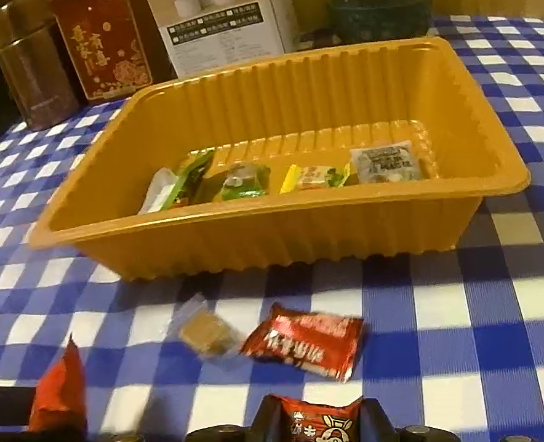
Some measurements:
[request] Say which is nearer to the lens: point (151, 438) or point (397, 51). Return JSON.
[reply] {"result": "point (151, 438)"}
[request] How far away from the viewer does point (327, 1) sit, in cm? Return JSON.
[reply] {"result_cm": 50.5}
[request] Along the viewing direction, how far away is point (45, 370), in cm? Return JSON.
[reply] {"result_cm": 25.5}
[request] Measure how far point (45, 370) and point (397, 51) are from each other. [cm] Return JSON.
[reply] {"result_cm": 34.4}
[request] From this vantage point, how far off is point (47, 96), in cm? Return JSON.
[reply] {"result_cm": 56.8}
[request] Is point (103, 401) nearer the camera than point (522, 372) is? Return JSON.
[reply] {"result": false}
